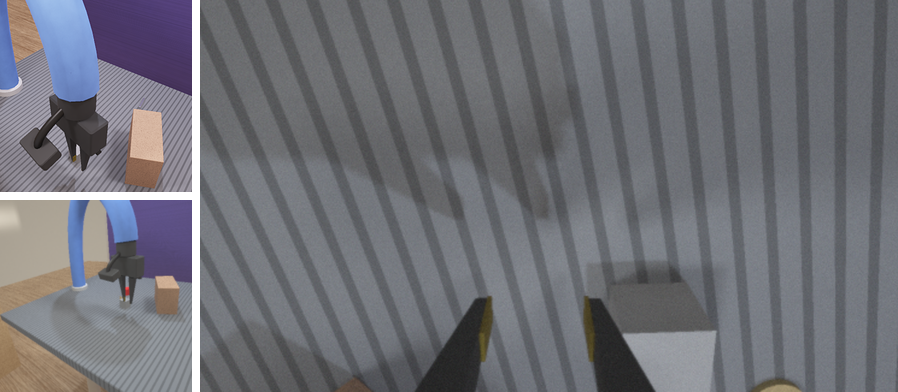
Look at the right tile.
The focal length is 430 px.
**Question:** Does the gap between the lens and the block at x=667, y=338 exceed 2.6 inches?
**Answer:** yes

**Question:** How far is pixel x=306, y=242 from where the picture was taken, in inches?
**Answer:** 6.5 inches

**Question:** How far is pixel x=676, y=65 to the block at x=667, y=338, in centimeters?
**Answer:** 9.2 centimeters

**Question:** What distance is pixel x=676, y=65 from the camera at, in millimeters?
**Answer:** 147 millimeters

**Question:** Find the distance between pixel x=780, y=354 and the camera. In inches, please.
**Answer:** 7.4 inches

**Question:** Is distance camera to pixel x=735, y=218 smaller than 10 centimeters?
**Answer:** no

